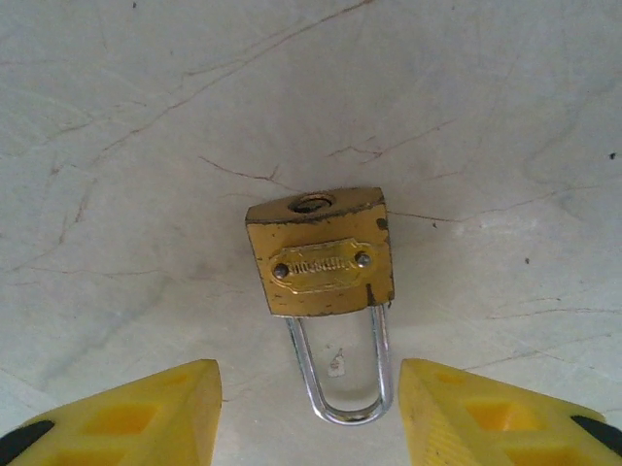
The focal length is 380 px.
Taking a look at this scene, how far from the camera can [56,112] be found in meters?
0.08

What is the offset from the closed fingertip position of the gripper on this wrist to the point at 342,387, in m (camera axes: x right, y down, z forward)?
(0.011, 0.012, 0.024)

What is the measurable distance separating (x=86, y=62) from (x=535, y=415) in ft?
0.35

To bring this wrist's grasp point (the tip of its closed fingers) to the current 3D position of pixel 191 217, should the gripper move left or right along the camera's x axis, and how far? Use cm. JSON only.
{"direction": "left", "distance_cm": 2.8}

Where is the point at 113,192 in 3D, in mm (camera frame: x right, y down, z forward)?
(-45, -10, 89)

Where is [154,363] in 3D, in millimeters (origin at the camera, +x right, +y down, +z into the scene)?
(-46, 39, 115)

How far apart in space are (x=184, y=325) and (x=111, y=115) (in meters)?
0.06

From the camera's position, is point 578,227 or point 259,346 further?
point 259,346

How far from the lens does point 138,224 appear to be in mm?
93

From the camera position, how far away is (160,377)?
3.11 inches

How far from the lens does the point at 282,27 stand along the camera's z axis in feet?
0.24

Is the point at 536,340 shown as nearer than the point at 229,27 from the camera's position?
No

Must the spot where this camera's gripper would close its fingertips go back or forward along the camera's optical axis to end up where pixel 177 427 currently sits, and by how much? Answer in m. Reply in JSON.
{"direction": "back", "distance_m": 0.028}

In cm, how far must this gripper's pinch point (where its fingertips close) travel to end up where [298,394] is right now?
3.0

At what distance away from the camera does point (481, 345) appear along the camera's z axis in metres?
0.11

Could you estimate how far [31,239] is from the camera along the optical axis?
96 mm

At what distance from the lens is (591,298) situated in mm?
98

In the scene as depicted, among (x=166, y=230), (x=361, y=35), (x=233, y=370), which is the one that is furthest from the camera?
(x=233, y=370)

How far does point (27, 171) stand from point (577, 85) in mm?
120

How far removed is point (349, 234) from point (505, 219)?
1.55 inches

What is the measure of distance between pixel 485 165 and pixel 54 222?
0.10 meters

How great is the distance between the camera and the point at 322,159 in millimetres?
84

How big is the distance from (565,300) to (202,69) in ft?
0.34

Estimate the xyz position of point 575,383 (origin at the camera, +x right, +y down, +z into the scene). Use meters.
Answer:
(0.081, 0.045, 0.113)

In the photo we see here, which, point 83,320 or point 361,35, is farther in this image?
point 83,320

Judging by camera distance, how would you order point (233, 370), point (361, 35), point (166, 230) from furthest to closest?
1. point (233, 370)
2. point (166, 230)
3. point (361, 35)

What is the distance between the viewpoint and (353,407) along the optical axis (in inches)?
4.75
